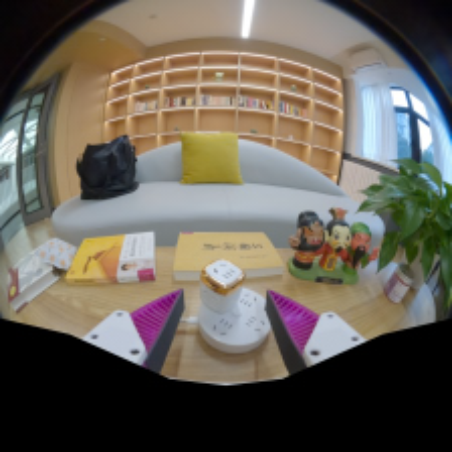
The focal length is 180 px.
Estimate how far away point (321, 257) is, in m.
0.329
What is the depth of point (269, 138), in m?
2.274
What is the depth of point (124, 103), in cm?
202.5
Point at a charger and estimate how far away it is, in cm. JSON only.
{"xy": [222, 275], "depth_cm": 18.7}
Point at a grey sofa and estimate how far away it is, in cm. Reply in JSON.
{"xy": [202, 202], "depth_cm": 79.5}
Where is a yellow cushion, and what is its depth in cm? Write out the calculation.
Location: (210, 156)
Edge pixels: (182, 158), (237, 158)
Size in the image = 237 - 182 = 55 px
Real size: about 35.5 cm
Distance = focal length * real size / size in the image = 180 * 35.5 / 55 = 116.2 cm
